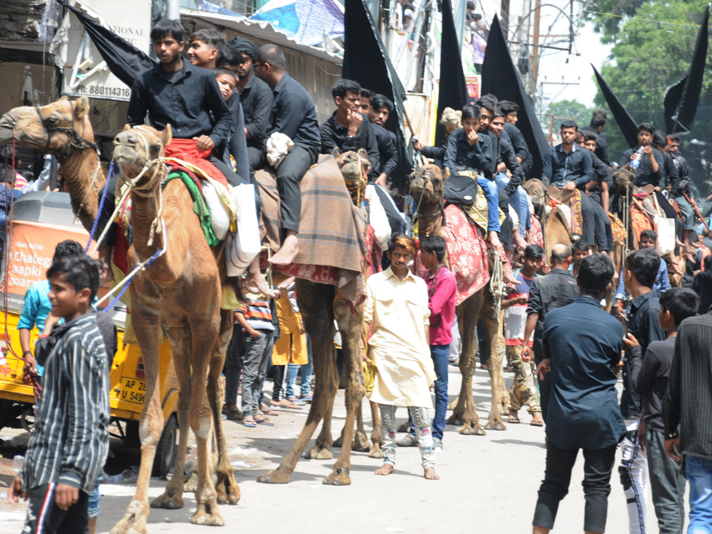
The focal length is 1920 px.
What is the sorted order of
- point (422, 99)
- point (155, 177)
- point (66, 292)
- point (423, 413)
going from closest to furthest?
point (66, 292) → point (155, 177) → point (423, 413) → point (422, 99)

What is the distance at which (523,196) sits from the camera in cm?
2734

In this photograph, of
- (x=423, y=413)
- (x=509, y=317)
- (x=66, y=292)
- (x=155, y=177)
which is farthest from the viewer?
(x=509, y=317)

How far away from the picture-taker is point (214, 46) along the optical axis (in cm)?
1582

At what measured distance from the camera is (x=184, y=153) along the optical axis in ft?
45.9

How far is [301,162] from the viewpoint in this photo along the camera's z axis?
16.5 metres

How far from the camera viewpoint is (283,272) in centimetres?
1630

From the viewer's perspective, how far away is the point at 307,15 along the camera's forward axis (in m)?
33.6

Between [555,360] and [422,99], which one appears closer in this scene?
[555,360]

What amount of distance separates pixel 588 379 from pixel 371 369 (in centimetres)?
584

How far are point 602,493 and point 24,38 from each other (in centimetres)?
1668

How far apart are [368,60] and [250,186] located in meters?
11.1

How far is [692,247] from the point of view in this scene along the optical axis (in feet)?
129

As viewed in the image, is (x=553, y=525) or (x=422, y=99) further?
(x=422, y=99)

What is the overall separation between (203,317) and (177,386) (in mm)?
2498

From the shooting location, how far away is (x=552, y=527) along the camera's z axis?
1188 cm

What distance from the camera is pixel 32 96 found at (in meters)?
28.1

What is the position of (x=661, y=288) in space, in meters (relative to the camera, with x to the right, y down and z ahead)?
(4.69, 0.33, 29.34)

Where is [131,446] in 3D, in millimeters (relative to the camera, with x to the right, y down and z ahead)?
(-1951, 1560, 16641)

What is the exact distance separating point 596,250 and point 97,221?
18.9 meters

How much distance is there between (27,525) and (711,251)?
37173mm

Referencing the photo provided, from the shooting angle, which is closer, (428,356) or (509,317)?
(428,356)

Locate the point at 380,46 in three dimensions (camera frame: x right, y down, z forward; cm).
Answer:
(31, -287, 2494)
